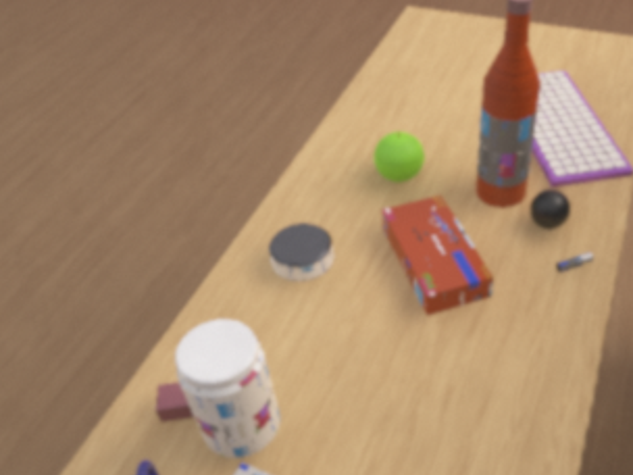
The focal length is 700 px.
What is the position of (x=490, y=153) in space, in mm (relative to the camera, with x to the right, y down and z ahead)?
(241, -117, 959)

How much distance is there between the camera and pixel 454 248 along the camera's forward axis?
35.65 inches

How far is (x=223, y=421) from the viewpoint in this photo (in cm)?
71.0

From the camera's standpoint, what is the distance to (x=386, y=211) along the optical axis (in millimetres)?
974

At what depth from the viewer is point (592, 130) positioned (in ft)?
3.608

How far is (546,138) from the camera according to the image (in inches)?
43.32

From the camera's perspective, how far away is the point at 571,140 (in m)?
1.085

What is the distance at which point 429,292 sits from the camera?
0.855 meters

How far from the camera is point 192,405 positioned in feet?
2.331

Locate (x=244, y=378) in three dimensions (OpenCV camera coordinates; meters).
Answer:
(-0.068, 0.136, 0.687)

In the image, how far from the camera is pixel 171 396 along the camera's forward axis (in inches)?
31.56
